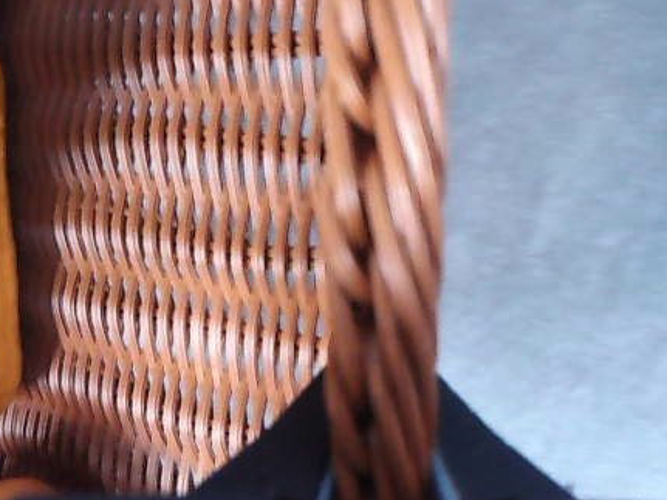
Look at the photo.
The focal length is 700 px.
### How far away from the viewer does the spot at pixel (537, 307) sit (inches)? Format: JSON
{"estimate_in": 11.4}

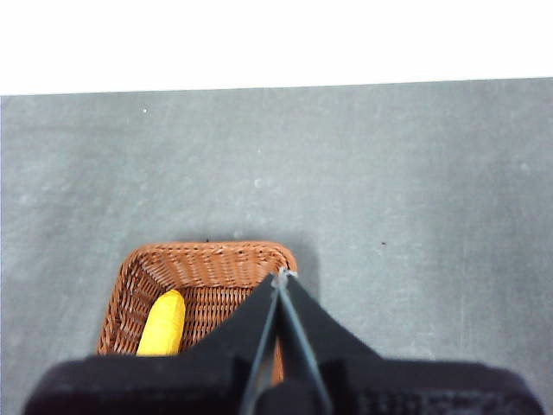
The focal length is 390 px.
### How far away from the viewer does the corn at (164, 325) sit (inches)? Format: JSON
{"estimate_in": 15.8}

